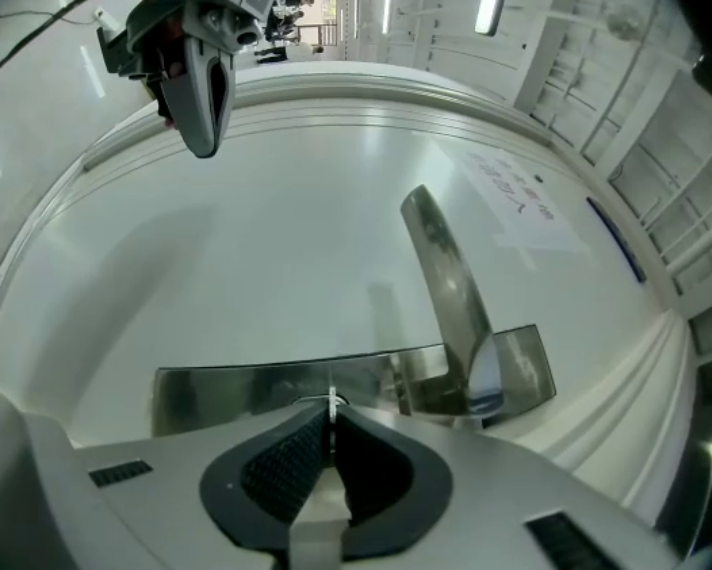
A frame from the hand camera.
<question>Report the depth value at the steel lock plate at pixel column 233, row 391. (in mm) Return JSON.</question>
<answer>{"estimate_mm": 112}</answer>
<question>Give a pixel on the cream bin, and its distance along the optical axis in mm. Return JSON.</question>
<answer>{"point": null, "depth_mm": null}</answer>
